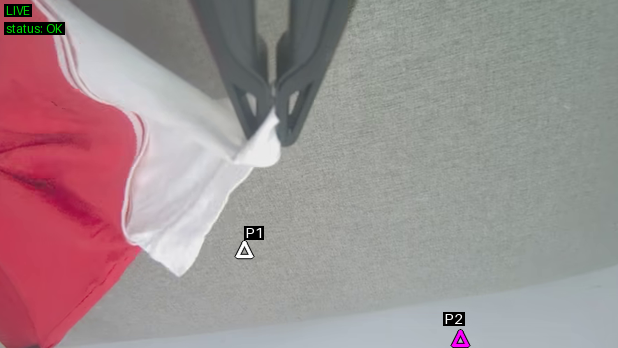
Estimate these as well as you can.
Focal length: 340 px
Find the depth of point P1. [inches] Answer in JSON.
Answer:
{"value_in": 13}
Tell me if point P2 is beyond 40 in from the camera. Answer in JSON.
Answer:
{"value": false}
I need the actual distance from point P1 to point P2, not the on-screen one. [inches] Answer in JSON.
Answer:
{"value_in": 16}
